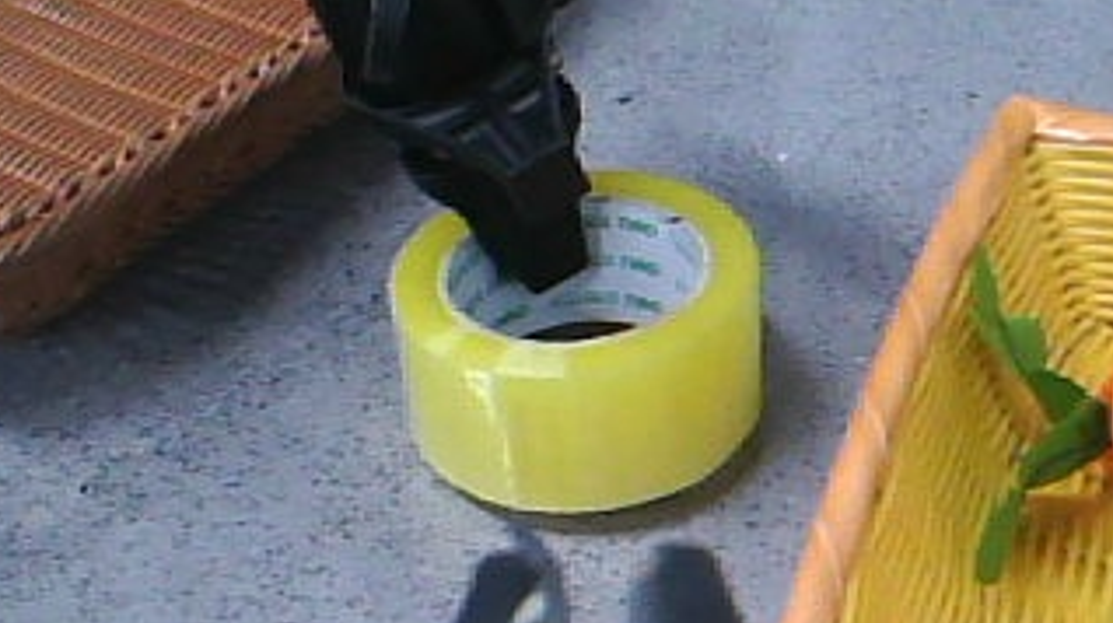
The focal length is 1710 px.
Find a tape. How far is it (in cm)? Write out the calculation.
Position in the image: (582, 397)
Opposite edges: (401, 349), (758, 337)
Size in pixels = √((758 - 401)² + (349 - 337)²) = 357 px
Physical size ≈ 10.3 cm
Depth = focal length · physical size / size in pixels = 1710 · 10.3 / 357 = 49.3 cm
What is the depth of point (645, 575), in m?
0.10
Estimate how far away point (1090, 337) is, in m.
0.54
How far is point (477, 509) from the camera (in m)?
0.50
